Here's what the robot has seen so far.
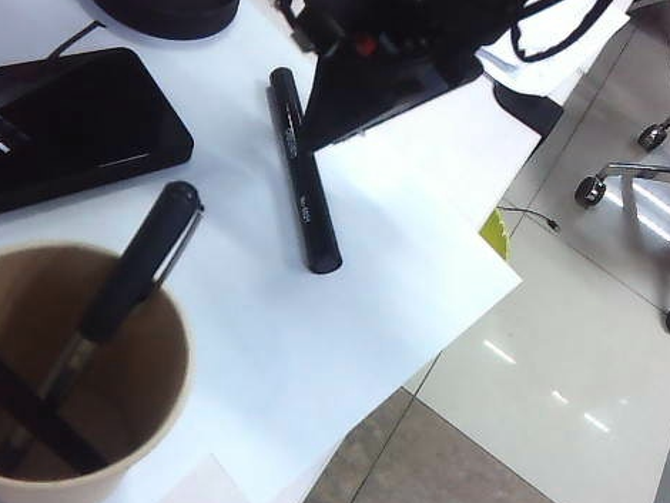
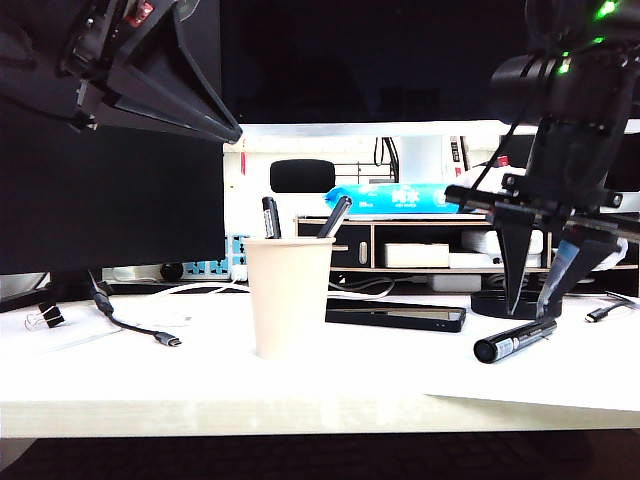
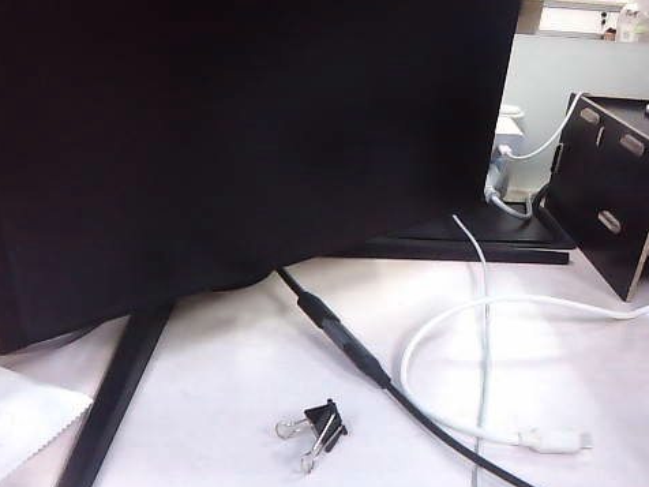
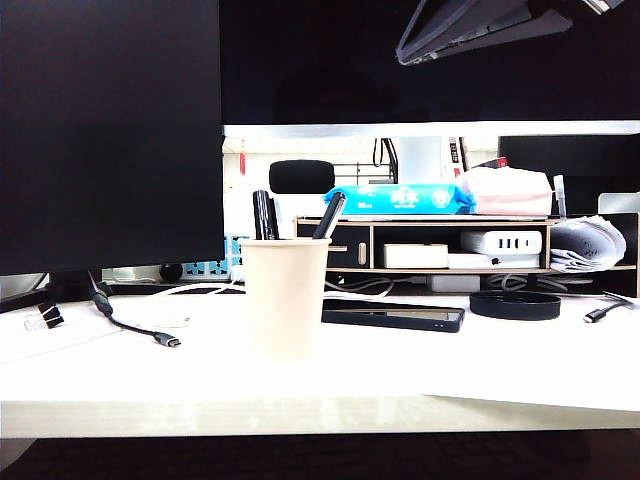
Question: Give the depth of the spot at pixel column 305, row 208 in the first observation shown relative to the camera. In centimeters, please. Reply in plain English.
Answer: In camera coordinates, the spot at pixel column 305, row 208 in the first observation shown has a depth of 34.4 cm.

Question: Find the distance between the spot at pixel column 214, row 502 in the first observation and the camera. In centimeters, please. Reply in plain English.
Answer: From where the picture was taken, the spot at pixel column 214, row 502 in the first observation is about 25.6 cm away.

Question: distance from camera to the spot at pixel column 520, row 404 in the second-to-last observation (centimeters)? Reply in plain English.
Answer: The z-distance from the camera to the spot at pixel column 520, row 404 in the second-to-last observation is 36.2 cm.

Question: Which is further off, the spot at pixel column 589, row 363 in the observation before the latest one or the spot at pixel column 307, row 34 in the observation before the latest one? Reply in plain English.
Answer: In terms of distance to the camera, between the spot at pixel column 589, row 363 in the observation before the latest one and the spot at pixel column 307, row 34 in the observation before the latest one the larger belongs to the spot at pixel column 589, row 363 in the observation before the latest one.

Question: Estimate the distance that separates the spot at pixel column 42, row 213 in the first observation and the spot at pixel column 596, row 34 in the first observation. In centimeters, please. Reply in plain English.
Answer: The actual distance between the spot at pixel column 42, row 213 in the first observation and the spot at pixel column 596, row 34 in the first observation is close to 47.0 cm.

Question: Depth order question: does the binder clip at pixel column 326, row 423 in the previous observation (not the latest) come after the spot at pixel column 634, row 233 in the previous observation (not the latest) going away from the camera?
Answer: No

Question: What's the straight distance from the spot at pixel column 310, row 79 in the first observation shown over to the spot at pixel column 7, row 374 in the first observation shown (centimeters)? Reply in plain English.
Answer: Between the spot at pixel column 310, row 79 in the first observation shown and the spot at pixel column 7, row 374 in the first observation shown, the distance is 29.1 cm.

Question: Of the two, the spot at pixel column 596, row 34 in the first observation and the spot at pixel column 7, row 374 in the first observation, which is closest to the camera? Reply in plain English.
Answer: Of the spot at pixel column 7, row 374 in the first observation and the spot at pixel column 596, row 34 in the first observation, the one nearer the lens is the spot at pixel column 7, row 374 in the first observation.

